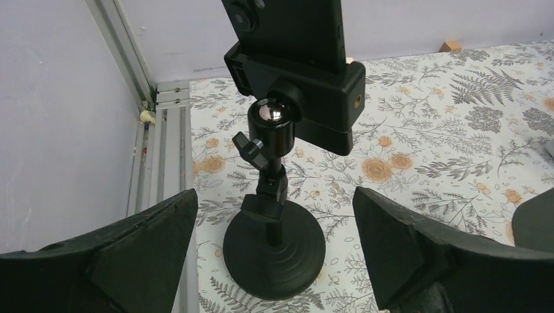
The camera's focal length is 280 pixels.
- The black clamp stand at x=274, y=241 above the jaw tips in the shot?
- no
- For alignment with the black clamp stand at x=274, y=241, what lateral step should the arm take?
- 0.1 inches left
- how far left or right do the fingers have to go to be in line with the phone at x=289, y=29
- 0.3 inches right
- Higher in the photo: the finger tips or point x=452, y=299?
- the finger tips
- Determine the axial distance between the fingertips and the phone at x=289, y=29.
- 2.3 inches
